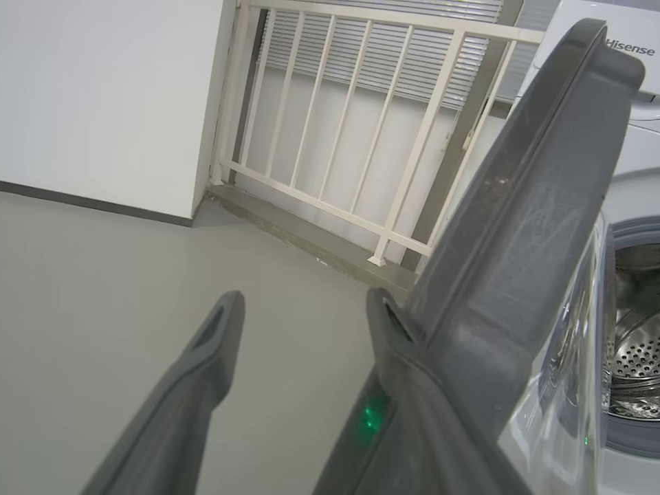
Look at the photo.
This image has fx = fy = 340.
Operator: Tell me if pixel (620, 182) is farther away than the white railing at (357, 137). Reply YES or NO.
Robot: NO.
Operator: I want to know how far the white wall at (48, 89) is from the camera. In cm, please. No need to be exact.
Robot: 112
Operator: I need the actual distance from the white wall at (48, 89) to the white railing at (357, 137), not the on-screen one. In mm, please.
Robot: 1168
